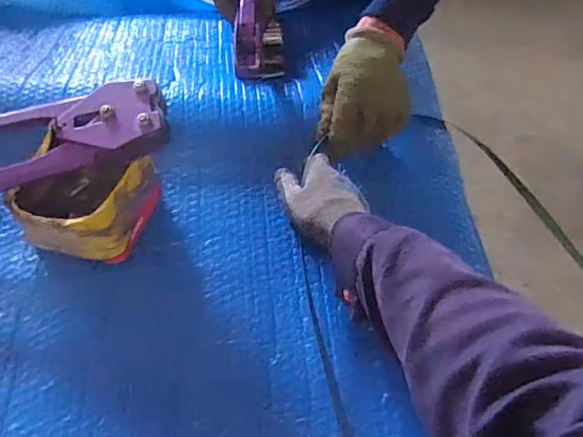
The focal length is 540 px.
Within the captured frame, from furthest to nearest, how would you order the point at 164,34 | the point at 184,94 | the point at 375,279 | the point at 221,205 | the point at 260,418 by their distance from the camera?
the point at 164,34
the point at 184,94
the point at 221,205
the point at 260,418
the point at 375,279

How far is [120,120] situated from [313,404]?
1.118ft

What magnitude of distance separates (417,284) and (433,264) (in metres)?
0.024

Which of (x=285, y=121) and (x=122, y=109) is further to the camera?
(x=285, y=121)

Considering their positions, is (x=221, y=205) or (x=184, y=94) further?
(x=184, y=94)

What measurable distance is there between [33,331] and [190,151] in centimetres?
27.4

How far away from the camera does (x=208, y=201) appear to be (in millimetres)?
638

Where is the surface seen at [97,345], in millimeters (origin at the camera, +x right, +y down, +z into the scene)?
(-194, 126, 527)

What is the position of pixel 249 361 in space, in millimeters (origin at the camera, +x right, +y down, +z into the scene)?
(-42, 142, 537)

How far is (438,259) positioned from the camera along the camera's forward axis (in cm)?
44.5

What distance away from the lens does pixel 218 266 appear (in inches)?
23.23

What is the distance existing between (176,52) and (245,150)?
231 mm

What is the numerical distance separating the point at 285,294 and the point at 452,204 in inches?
9.55

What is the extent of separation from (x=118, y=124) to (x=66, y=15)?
24.13 inches

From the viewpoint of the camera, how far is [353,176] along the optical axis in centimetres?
67.8

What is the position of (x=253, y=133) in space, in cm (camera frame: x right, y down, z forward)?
(-4.9, -10.9, 68.0)

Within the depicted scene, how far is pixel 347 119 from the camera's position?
62.2 cm

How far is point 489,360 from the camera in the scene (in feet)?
1.179

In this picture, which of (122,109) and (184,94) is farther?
(184,94)

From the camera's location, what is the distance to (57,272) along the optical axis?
1.875 ft

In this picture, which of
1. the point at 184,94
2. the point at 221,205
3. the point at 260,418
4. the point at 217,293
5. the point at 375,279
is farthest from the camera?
the point at 184,94

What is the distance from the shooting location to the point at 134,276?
578mm

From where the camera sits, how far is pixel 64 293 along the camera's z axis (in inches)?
21.94
